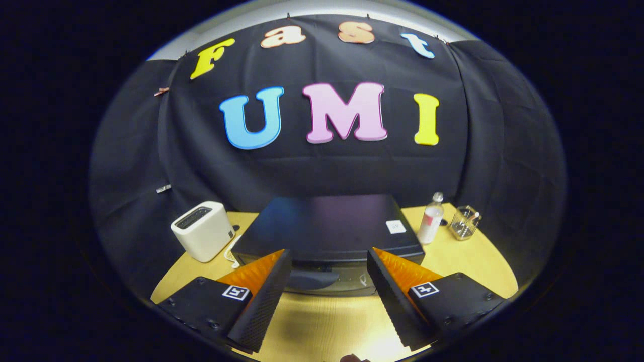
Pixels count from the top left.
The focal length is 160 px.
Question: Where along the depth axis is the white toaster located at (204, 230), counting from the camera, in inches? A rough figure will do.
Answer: Looks like 15 inches.

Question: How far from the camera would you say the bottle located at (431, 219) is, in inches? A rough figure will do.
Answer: The bottle located at (431, 219) sits about 15 inches away.

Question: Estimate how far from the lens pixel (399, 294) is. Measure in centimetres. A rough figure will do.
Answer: Somewhere near 7 centimetres.

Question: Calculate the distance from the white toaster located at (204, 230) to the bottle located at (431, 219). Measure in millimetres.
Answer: Somewhere around 666 millimetres.

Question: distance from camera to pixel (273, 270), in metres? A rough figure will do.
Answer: Close to 0.10 metres.

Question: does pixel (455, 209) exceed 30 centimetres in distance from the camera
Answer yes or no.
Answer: Yes

